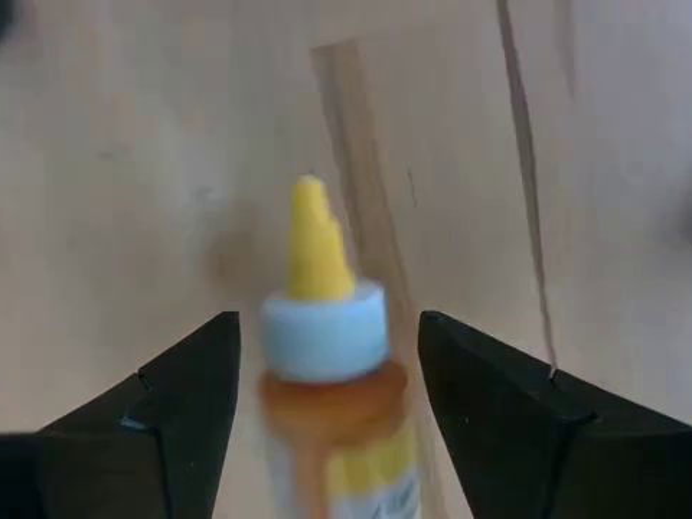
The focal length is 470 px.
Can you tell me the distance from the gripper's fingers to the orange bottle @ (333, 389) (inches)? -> That's about 0.5 in.
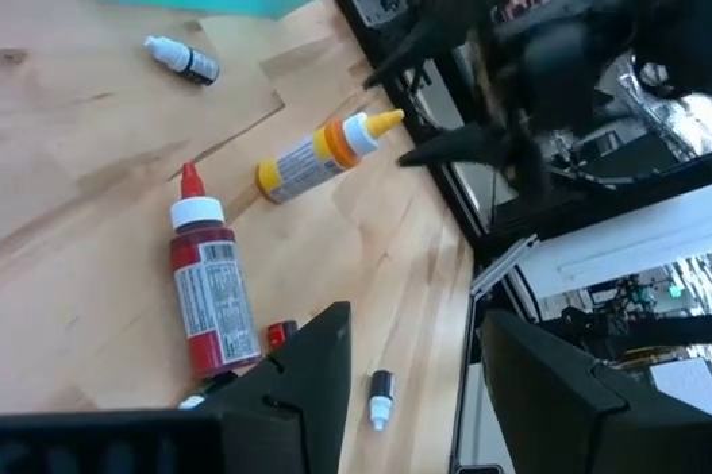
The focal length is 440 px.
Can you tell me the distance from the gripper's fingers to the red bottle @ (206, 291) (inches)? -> That's about 5.9 in.
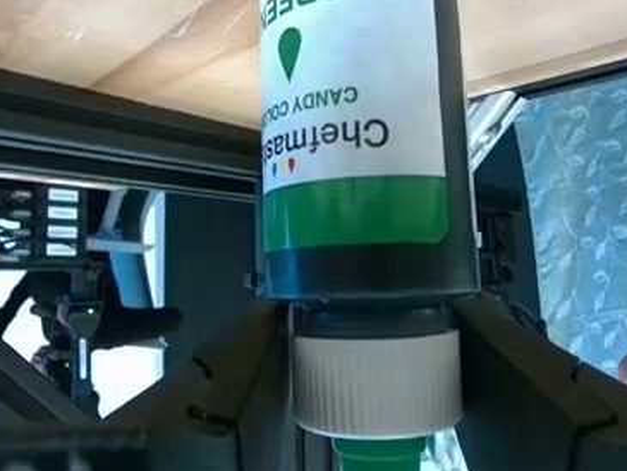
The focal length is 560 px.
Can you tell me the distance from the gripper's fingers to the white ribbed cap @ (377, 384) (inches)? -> That's about 1.1 in.
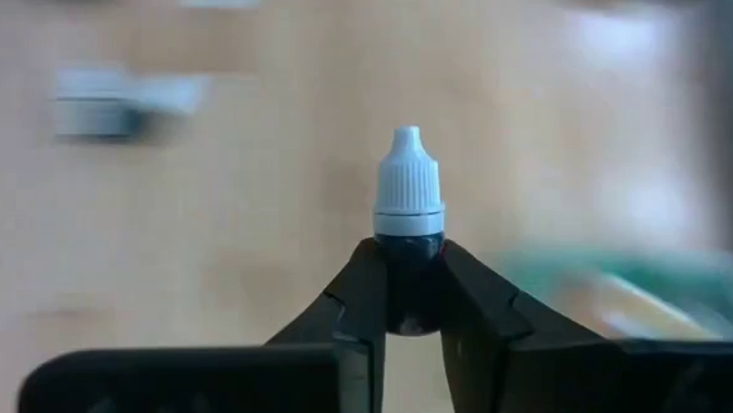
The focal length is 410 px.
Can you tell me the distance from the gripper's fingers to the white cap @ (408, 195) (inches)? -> That's about 0.9 in.
